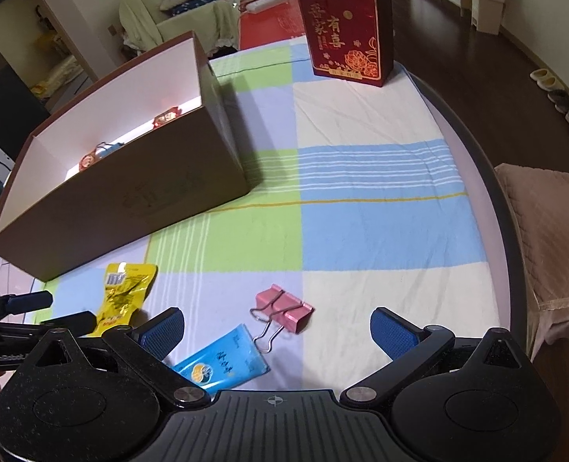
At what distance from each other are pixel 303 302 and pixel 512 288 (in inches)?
7.45

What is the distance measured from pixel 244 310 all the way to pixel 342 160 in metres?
0.18

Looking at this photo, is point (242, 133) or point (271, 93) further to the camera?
point (271, 93)

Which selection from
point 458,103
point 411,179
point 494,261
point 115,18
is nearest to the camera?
point 494,261

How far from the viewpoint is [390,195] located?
0.880 feet

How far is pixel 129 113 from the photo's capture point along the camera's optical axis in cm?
40.9

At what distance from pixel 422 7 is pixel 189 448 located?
11.296 feet

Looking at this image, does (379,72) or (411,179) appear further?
(379,72)

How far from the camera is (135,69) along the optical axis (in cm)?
35.2

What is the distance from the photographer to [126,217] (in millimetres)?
277

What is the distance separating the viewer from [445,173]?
0.26m

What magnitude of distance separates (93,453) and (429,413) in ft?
0.21

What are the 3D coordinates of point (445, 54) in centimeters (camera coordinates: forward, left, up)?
(160.1, -116.6, 127.7)

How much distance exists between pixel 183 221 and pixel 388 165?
226mm

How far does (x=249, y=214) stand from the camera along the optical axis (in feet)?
0.96

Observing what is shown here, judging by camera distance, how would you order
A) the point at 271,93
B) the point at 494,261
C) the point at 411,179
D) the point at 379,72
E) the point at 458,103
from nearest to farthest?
the point at 494,261 → the point at 411,179 → the point at 379,72 → the point at 271,93 → the point at 458,103

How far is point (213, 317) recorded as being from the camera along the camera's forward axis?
0.812 feet

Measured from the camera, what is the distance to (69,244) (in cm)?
28.0

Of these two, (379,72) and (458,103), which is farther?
(458,103)

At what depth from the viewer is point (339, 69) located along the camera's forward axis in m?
0.36

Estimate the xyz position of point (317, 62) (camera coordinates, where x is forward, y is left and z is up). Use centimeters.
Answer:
(37.3, -4.9, 24.3)

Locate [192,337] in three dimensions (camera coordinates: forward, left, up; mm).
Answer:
(242, 82, -95)

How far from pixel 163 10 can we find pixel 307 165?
2.19m
